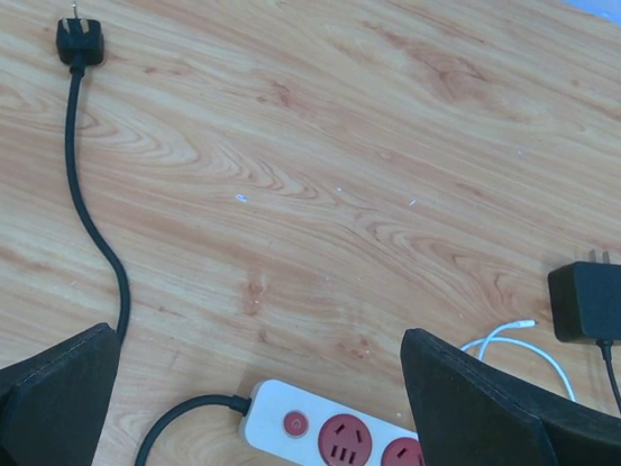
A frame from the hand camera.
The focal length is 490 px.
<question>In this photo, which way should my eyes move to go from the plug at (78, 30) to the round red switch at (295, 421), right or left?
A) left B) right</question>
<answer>B</answer>
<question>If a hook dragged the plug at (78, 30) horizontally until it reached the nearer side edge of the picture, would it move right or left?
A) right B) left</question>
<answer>B</answer>
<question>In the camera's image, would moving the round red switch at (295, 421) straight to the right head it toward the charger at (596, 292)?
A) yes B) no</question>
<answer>A</answer>
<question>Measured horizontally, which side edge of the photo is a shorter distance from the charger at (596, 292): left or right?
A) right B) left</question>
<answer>A</answer>
